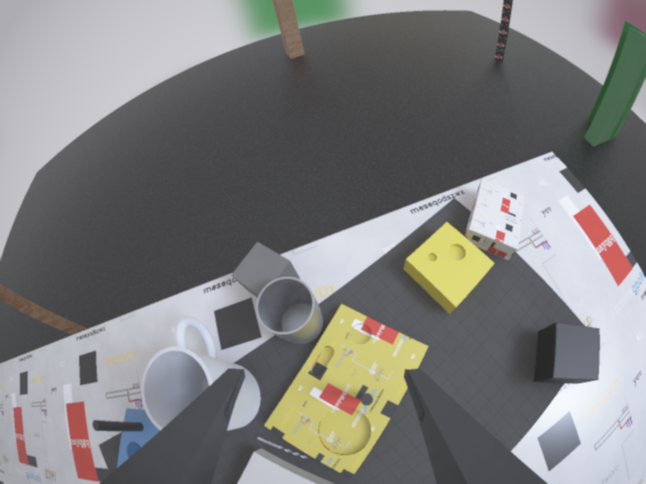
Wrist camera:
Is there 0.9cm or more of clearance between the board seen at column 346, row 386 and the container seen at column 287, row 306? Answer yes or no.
No
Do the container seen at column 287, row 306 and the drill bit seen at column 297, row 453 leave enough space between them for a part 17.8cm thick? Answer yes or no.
No
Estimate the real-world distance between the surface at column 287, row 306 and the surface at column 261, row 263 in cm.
5.5
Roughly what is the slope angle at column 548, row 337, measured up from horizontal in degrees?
90
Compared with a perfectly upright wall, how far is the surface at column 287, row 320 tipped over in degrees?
89
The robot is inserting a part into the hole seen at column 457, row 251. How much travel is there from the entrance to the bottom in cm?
0.5
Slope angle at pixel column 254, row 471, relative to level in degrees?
0
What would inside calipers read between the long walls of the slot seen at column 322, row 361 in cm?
1.3
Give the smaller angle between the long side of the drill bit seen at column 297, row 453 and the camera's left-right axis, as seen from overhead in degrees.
18
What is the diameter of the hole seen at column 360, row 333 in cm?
2.2
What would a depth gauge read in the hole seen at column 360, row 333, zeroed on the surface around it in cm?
0.4
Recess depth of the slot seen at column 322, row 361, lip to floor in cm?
0.6
